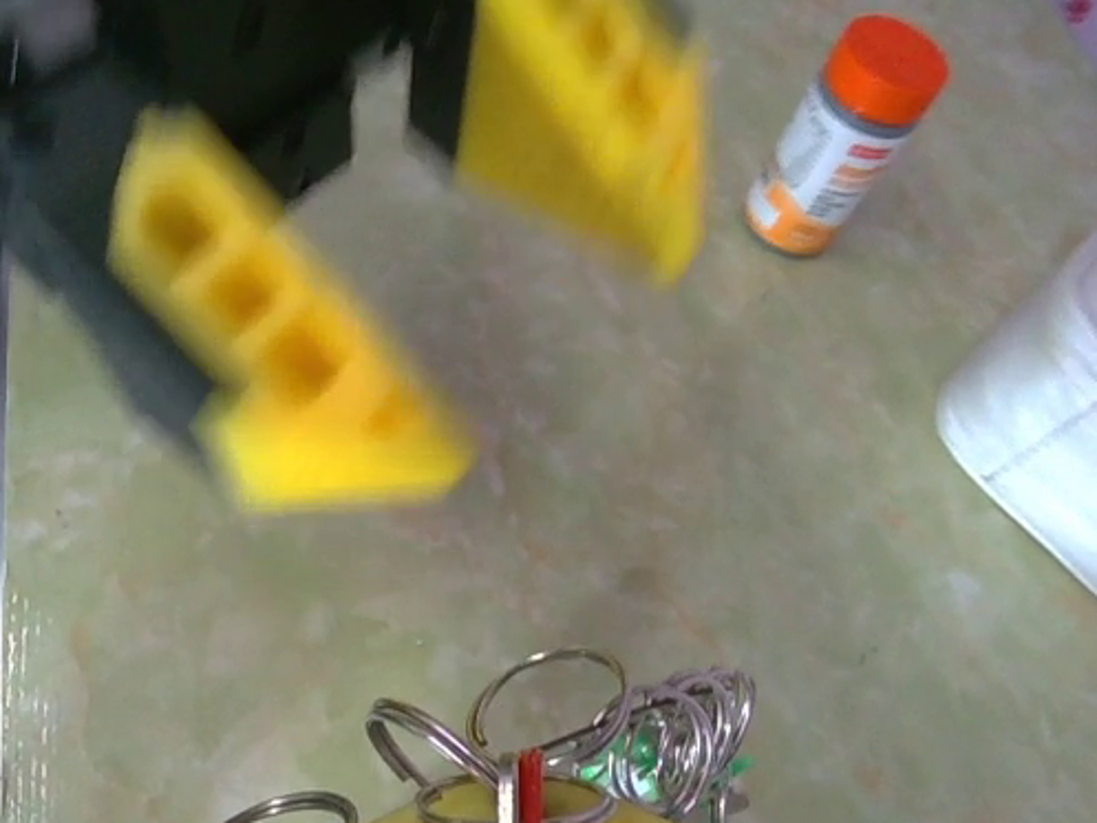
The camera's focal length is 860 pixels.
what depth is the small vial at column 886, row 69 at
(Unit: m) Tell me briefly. From the lens, the small vial at column 886, row 69 is about 0.372 metres away.
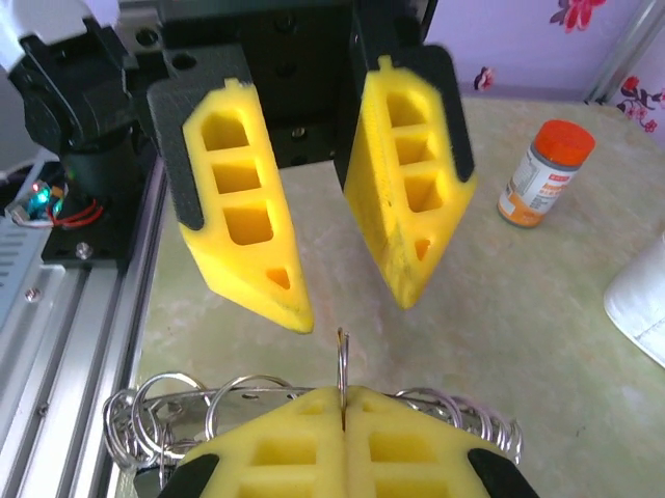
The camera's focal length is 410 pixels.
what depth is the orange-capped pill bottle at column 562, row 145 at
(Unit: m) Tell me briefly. From the lens, the orange-capped pill bottle at column 562, row 145 is about 0.376 metres away.
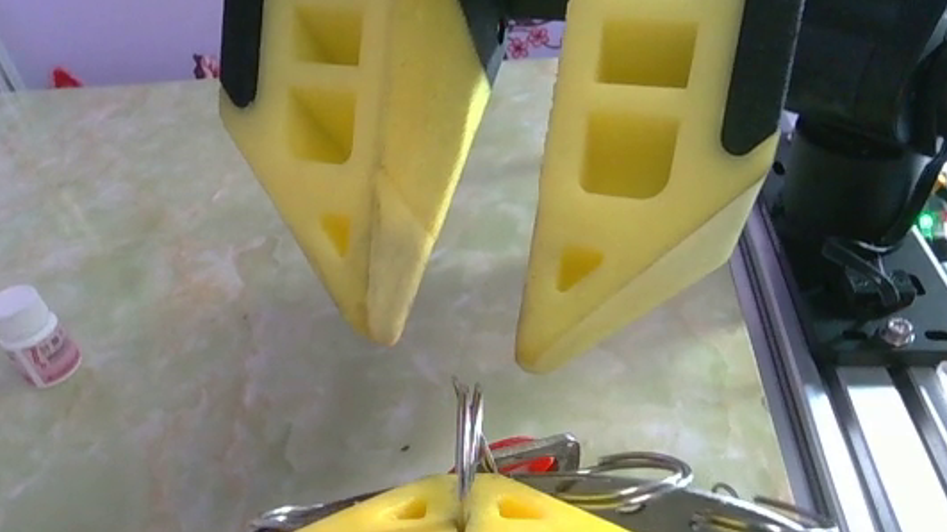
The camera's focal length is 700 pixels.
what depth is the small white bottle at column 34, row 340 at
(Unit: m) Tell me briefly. From the lens, the small white bottle at column 34, row 340 is about 0.354 metres away.
